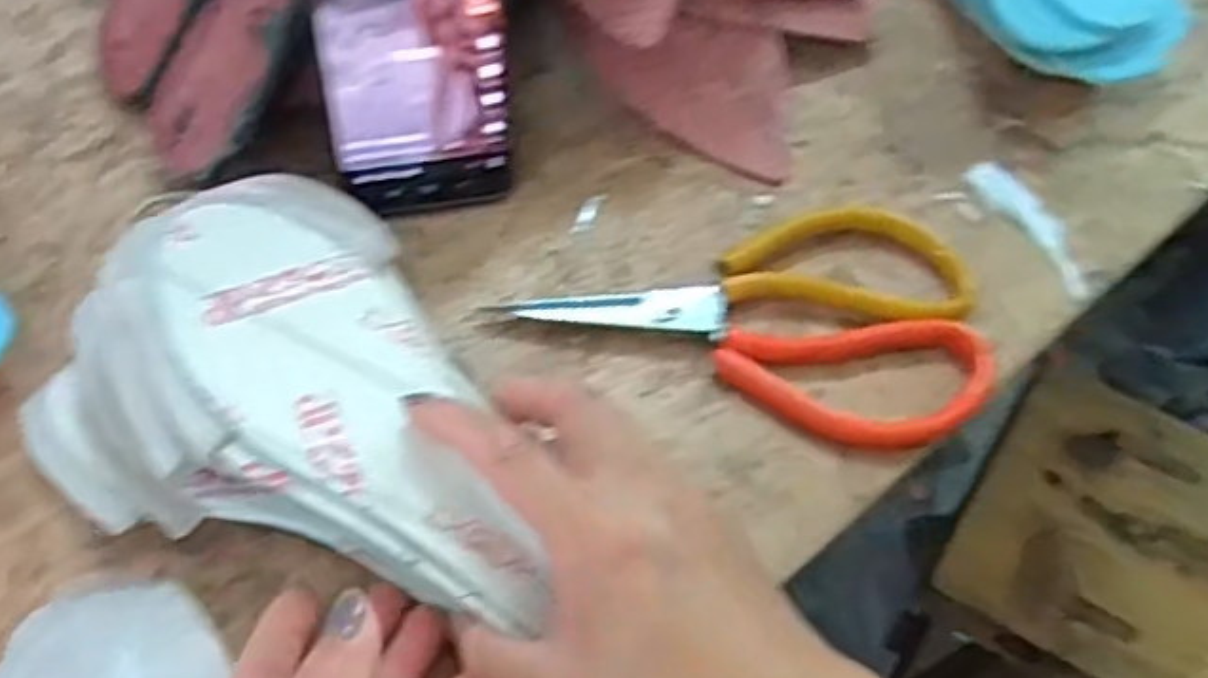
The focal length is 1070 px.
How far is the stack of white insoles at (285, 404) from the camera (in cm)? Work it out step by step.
Opposite edges: (21, 407), (484, 404)
Physical size ≈ 16.3 cm
Size in pixels = sqrt((484 - 21)^2 + (407 - 404)^2) = 463 px
Depth = focal length * physical size / size in pixels = 1070 * 16.3 / 463 = 37.7 cm
